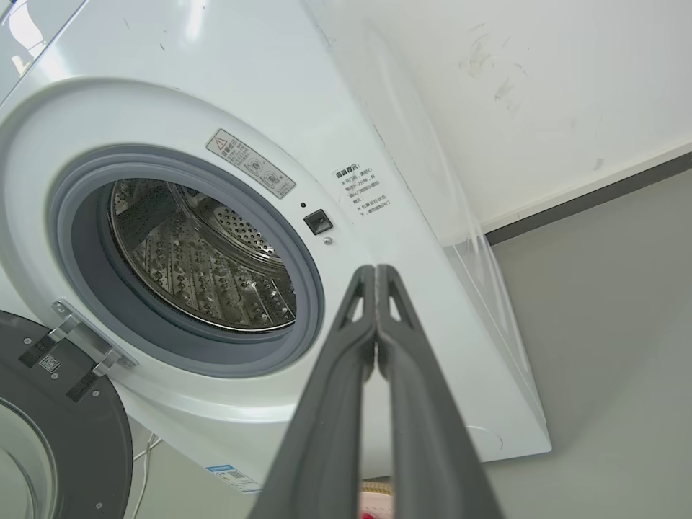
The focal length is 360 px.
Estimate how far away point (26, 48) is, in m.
0.28
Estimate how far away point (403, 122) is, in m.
0.41
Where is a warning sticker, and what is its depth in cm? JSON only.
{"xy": [224, 145], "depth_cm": 32.1}
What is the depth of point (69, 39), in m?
0.27
